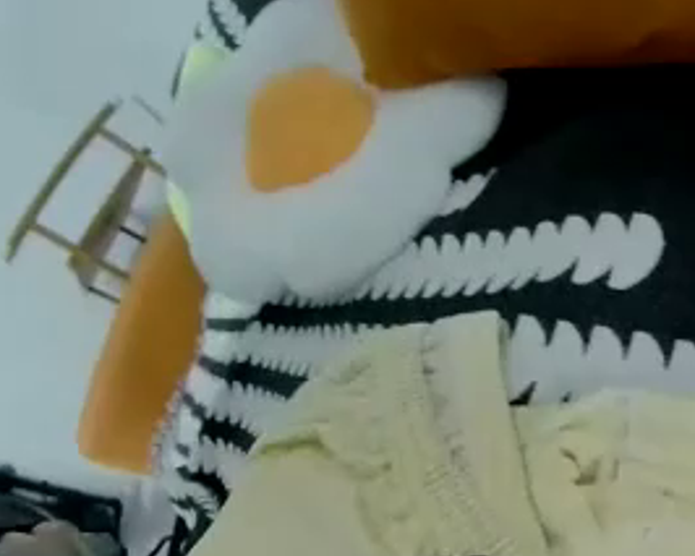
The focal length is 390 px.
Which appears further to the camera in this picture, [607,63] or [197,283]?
[197,283]

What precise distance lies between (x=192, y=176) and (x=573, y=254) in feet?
1.333

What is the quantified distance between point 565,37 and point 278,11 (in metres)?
0.309

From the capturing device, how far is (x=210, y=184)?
1.472 ft

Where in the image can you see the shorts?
(458,437)

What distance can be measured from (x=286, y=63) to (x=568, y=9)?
28.8 centimetres

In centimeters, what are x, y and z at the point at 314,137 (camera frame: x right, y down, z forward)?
(-3.3, -13.1, 38.1)

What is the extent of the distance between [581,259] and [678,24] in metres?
0.133

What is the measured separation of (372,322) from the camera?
0.305 m

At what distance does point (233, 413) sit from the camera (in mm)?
440

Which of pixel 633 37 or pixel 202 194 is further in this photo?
pixel 202 194

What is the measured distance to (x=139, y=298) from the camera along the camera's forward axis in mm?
746

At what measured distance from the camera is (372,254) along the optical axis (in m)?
0.328

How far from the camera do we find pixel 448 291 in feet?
0.825

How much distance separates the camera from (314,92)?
38.7 centimetres

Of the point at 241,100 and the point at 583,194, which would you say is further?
the point at 241,100

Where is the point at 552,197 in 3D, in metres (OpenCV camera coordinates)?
(0.120, -0.054, 0.221)

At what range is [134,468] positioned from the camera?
68.1 centimetres
